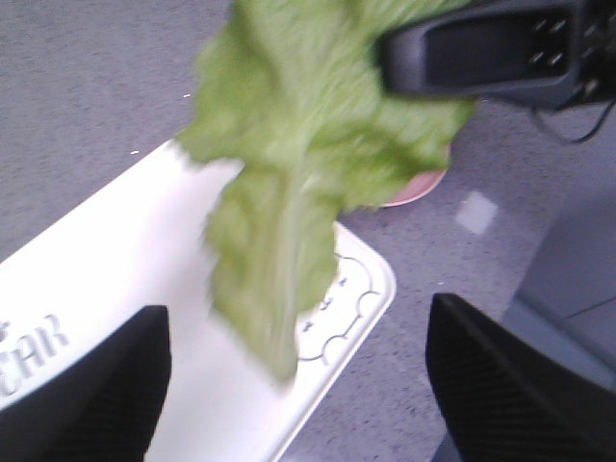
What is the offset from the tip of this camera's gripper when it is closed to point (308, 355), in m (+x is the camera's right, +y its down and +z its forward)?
(0.010, 0.094, 0.290)

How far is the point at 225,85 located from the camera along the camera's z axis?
0.630 ft

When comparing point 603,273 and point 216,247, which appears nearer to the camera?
point 216,247

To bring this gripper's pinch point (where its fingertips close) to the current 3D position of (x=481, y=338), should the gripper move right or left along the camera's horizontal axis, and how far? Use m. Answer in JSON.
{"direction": "right", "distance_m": 0.036}

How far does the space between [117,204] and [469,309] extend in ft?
1.279

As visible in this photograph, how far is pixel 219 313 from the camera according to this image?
0.183 m

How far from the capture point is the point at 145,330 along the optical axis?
0.101m

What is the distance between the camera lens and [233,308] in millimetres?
180

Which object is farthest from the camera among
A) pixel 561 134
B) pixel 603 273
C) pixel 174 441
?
pixel 603 273

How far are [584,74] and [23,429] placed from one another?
0.207m

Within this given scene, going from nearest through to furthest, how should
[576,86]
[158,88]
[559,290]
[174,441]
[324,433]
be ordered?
[576,86] → [174,441] → [324,433] → [158,88] → [559,290]

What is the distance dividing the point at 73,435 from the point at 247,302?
109 millimetres

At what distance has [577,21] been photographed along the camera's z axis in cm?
17.0

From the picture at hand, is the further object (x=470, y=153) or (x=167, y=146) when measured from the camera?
(x=470, y=153)

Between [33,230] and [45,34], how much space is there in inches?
9.88

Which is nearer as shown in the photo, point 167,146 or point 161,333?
point 161,333

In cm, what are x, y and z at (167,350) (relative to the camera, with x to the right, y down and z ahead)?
(-3.2, 3.4, 11.7)

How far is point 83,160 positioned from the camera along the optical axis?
18.21 inches

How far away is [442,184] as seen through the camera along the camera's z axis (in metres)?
0.542

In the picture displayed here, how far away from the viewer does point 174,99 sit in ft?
1.713

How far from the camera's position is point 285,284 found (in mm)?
174

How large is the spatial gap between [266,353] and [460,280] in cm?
35.9

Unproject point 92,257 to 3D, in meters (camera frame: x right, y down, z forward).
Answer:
(-0.176, 0.040, 0.414)

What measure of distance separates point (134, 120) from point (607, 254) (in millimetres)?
1079

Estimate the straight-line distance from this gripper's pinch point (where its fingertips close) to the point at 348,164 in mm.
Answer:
85

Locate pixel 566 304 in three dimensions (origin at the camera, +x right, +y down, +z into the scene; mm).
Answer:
(723, 249, 1284)

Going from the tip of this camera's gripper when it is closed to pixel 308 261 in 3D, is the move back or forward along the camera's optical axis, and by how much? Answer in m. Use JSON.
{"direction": "forward", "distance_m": 0.062}
